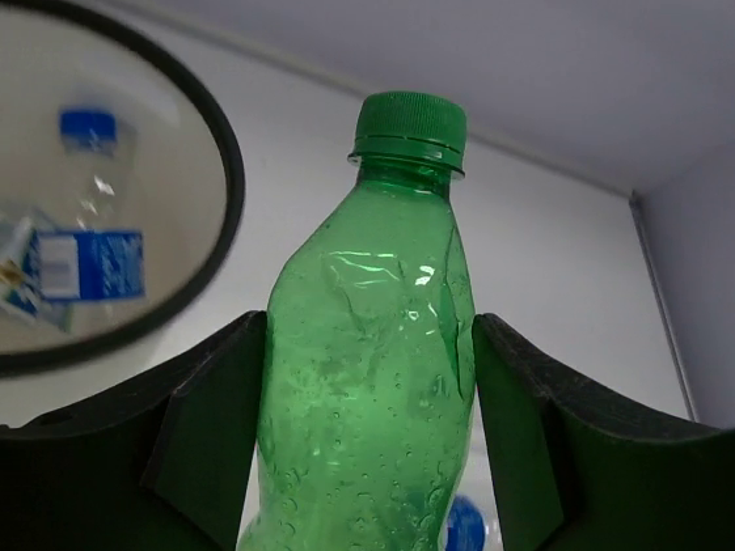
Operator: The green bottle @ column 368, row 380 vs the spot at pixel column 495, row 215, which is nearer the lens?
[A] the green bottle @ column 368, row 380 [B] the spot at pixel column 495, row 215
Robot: [A]
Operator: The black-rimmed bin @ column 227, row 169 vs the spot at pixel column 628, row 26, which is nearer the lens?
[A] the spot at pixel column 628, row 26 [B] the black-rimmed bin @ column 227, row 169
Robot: [B]
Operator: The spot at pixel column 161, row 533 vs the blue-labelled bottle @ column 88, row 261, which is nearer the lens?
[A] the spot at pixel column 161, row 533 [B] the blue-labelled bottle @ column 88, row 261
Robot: [A]
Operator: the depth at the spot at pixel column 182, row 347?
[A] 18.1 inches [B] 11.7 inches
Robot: [A]
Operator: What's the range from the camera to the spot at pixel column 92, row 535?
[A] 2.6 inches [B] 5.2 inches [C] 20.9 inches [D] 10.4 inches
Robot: [A]
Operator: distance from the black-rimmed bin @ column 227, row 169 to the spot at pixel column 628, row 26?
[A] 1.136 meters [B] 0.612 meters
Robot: [B]
